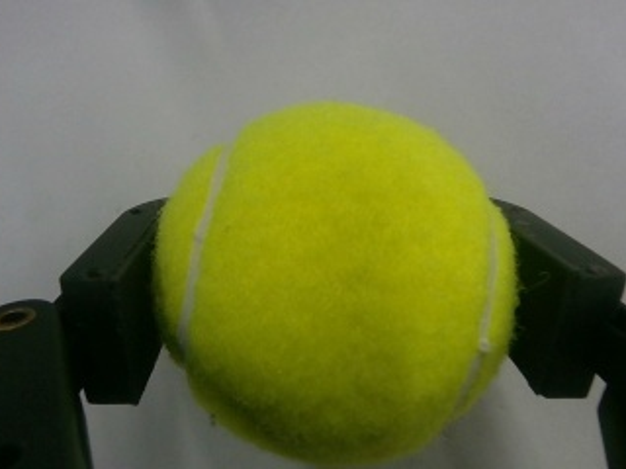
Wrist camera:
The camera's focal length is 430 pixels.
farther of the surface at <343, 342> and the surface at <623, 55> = The surface at <623, 55>
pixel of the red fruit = Can't see any red fruit
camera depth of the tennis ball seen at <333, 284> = 6.2cm
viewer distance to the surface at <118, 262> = 7.2cm
